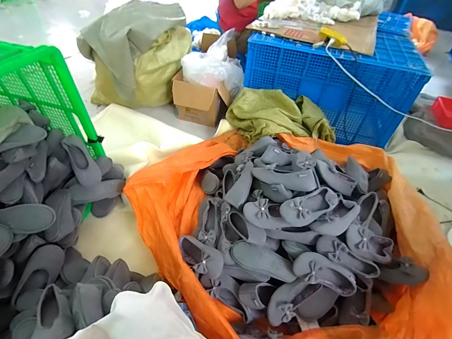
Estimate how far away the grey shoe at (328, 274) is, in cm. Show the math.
Opposite edges: (294, 259), (356, 290)
True size across the view ≈ 23.2 cm
Apparent size = √((356 − 294)² + (290 − 259)²) = 69 px
Focal length ≈ 240 px
Distance = focal length × true size ÷ apparent size = 240 × 23.2 ÷ 69 = 80.7 cm
